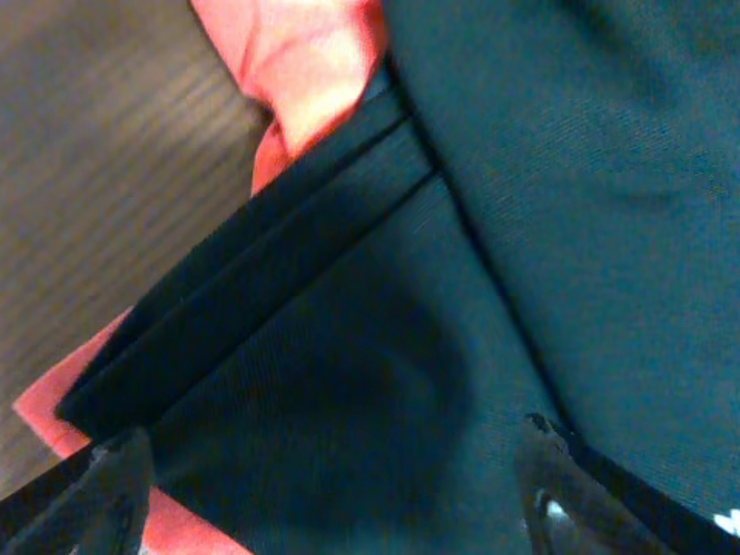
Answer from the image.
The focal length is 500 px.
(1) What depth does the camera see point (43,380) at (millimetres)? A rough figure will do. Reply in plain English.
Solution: From the lens, point (43,380) is about 104 millimetres away.
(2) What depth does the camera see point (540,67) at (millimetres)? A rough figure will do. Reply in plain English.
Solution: The estimated depth of point (540,67) from the camera is 115 millimetres.
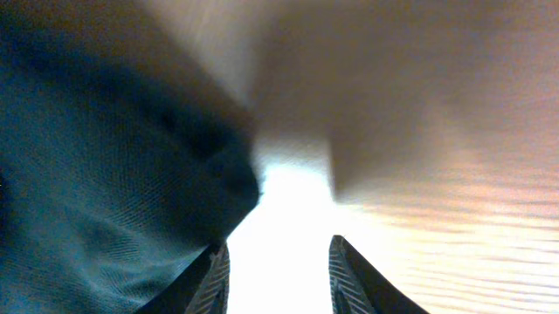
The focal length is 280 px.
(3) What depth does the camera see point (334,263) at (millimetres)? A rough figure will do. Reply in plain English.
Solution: From the lens, point (334,263) is about 88 millimetres away.
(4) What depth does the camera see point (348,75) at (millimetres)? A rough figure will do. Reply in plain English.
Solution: The estimated depth of point (348,75) from the camera is 99 millimetres.
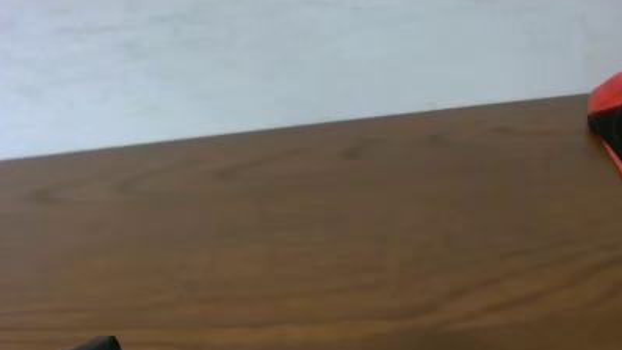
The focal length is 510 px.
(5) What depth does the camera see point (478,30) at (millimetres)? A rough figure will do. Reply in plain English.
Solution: From the lens, point (478,30) is about 539 millimetres away.
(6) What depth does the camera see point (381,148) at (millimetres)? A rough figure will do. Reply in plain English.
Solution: The estimated depth of point (381,148) from the camera is 535 millimetres.
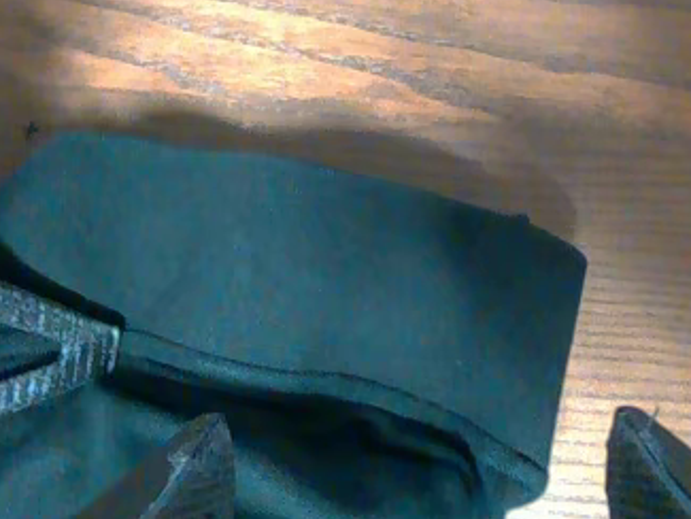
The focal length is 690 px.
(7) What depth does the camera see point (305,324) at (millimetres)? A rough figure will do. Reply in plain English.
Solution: From the lens, point (305,324) is about 206 millimetres away.
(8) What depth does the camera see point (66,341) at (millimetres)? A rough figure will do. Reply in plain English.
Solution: The estimated depth of point (66,341) from the camera is 202 millimetres.
